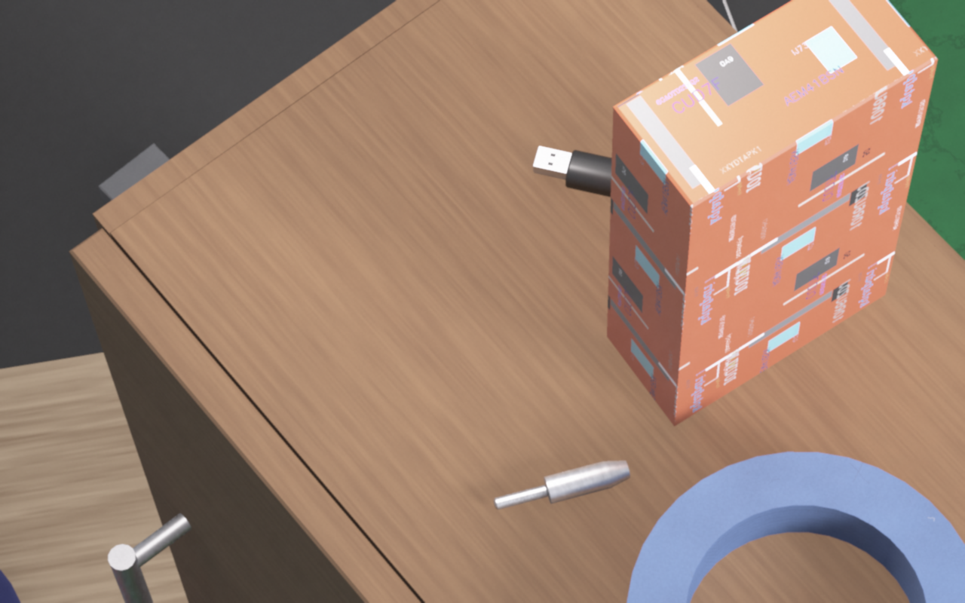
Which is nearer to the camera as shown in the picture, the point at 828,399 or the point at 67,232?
the point at 828,399

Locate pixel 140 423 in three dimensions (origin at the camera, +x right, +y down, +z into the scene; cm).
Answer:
(-13.0, 4.7, 112.9)

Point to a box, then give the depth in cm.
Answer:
[761, 194], 86.6 cm

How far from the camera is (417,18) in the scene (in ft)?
3.47

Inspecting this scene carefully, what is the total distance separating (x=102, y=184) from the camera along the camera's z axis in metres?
1.62

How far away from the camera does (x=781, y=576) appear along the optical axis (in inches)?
37.90

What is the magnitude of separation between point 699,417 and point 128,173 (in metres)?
0.70

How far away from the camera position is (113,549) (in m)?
1.17

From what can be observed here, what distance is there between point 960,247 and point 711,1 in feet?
2.73

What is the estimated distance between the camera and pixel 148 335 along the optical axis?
100.6 centimetres

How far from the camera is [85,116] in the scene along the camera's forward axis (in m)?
1.67

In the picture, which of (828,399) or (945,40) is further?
(945,40)

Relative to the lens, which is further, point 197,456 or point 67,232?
point 67,232

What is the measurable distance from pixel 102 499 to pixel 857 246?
0.70 meters

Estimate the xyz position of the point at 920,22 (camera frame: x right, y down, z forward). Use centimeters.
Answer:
(37.5, -23.9, 254.9)

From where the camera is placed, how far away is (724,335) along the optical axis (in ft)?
3.10

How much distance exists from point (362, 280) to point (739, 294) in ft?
0.50

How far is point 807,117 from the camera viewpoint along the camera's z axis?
0.85 meters
